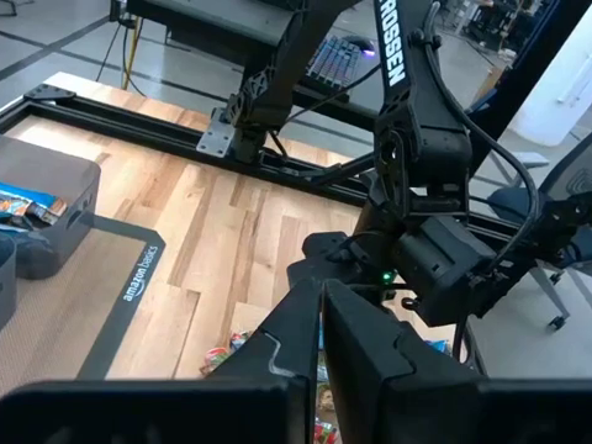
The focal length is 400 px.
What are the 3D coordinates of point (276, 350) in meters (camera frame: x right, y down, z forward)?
(-0.003, 0.021, 0.066)

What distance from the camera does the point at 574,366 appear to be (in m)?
1.843

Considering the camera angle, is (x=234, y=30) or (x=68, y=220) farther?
(x=234, y=30)

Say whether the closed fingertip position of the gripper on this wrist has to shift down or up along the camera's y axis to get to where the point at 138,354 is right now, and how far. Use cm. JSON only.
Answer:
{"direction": "down", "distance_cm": 11.4}

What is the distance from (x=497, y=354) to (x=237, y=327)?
65.88 inches

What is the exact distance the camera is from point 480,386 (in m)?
0.036

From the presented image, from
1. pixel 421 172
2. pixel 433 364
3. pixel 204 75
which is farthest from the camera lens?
pixel 204 75

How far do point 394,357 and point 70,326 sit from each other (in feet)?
1.384

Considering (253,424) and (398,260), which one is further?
(398,260)

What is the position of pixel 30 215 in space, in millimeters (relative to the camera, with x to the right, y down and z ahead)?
(-318, -8, 464)

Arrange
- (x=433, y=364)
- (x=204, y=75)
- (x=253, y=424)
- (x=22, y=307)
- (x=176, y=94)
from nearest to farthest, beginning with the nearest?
(x=253, y=424) < (x=433, y=364) < (x=22, y=307) < (x=176, y=94) < (x=204, y=75)

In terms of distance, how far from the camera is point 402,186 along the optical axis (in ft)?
1.064

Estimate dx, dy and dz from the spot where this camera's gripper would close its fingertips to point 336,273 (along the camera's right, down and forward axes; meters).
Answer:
(0.032, 0.030, 0.283)

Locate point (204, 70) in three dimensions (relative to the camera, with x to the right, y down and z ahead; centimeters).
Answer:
(-73.2, -120.1, 315.7)

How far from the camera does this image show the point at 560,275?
2.384 metres

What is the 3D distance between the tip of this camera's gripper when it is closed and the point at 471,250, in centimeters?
22.9

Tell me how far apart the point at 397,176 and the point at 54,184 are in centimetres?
41.8

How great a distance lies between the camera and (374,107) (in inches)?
37.49

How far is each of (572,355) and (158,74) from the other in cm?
302.0

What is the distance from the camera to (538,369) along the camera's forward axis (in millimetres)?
1760

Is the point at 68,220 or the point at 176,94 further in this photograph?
the point at 176,94

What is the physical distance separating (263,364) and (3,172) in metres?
0.560

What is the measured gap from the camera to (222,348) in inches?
16.59

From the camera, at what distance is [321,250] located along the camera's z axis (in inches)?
18.00

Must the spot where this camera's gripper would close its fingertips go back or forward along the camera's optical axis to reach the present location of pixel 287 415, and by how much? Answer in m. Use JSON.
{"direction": "back", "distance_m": 0.074}

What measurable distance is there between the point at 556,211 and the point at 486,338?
1.244 metres

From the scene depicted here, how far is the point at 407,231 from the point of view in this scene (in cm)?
34.3
